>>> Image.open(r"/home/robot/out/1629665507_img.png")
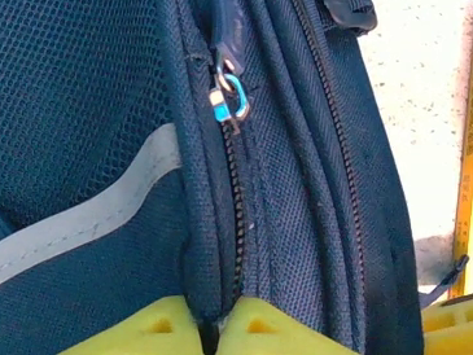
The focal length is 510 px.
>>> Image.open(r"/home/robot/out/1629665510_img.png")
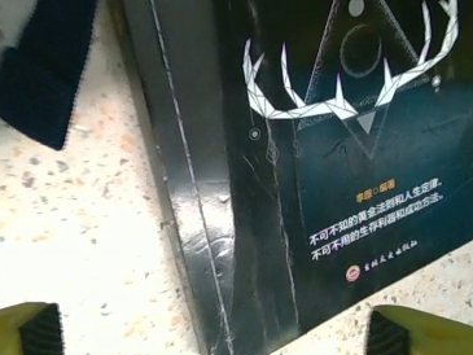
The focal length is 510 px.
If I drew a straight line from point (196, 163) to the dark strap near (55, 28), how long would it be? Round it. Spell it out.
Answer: Five centimetres
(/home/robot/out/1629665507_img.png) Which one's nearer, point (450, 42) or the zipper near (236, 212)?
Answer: The zipper near (236, 212)
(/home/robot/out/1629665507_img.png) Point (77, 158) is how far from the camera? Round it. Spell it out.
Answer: Thirteen centimetres
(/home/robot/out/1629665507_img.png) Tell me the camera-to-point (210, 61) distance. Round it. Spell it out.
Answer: Eleven centimetres
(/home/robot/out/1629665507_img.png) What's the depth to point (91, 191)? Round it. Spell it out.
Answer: Twelve centimetres
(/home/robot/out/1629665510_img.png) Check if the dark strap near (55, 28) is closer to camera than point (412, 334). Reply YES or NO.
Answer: NO
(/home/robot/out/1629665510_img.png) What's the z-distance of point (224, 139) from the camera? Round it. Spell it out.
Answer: Fifteen centimetres
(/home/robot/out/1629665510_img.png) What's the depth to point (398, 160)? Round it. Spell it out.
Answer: Eighteen centimetres
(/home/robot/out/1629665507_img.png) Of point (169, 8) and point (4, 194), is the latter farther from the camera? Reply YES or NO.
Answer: YES
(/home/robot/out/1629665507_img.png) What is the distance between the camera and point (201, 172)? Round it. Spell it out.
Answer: Nine centimetres
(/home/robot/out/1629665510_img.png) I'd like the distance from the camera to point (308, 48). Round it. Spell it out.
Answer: Fifteen centimetres
